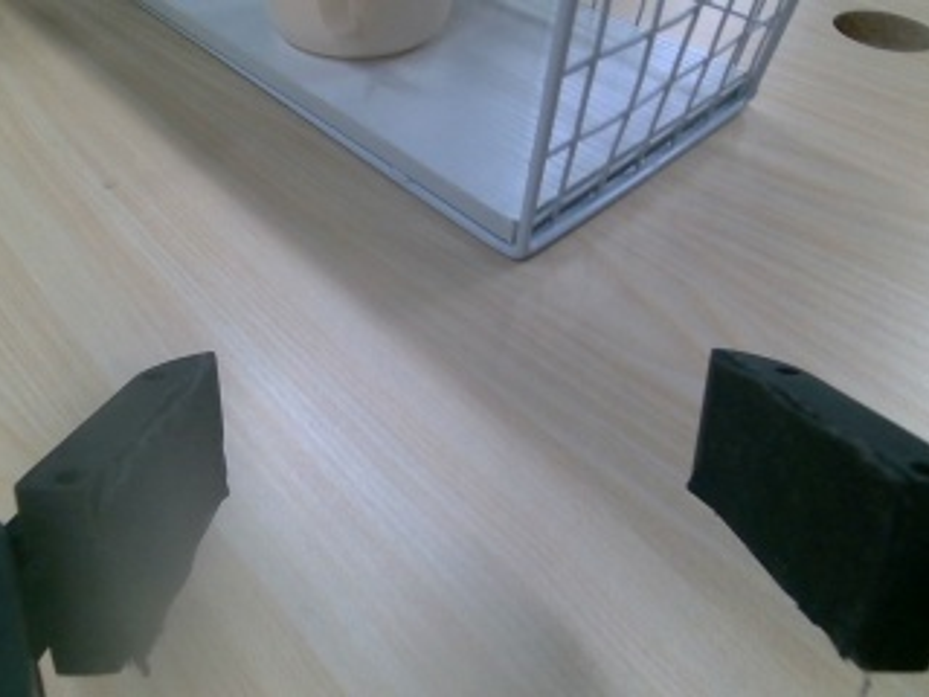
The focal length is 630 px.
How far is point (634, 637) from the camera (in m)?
0.137
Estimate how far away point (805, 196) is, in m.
0.239
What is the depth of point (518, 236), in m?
0.203
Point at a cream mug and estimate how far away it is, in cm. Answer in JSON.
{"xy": [370, 30], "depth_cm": 25.5}
